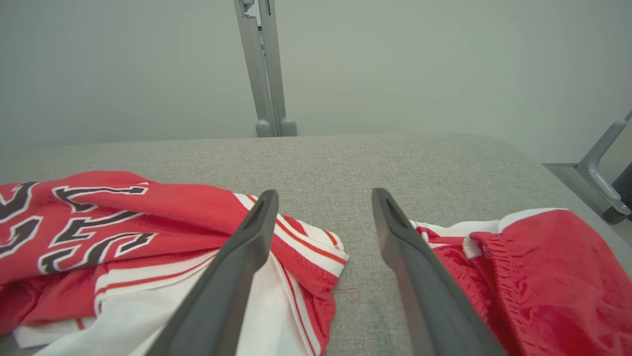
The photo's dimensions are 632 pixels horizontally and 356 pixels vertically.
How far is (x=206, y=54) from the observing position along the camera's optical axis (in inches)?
20.56

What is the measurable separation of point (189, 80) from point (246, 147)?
1.127ft

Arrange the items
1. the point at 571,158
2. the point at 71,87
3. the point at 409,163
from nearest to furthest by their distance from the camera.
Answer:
the point at 409,163, the point at 71,87, the point at 571,158

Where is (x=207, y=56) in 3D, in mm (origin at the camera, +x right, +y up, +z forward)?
(-235, 266, 525)

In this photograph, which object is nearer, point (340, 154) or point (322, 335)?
point (322, 335)

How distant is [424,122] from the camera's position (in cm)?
64.8

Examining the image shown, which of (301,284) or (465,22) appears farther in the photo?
(465,22)

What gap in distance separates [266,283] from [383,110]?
572 mm

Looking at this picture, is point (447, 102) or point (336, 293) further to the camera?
point (447, 102)

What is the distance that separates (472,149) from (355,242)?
243 mm

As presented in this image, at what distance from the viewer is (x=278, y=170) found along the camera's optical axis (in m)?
0.285

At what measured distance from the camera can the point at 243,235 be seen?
0.277 feet

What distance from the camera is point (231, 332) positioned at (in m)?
0.063

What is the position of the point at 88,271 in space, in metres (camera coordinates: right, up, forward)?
(-0.141, -0.058, 0.145)

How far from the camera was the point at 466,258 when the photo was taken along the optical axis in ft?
0.559

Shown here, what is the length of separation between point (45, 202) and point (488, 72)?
0.772 metres

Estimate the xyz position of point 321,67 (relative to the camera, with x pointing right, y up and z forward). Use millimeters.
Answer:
(16, 251, 552)

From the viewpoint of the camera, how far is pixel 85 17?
0.462 meters

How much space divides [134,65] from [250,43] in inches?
10.68

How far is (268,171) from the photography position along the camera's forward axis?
28.4 centimetres

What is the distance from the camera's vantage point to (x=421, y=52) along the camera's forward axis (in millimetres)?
531

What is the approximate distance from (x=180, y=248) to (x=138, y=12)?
1.821 feet

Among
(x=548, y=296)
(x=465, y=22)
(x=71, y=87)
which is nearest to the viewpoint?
(x=548, y=296)
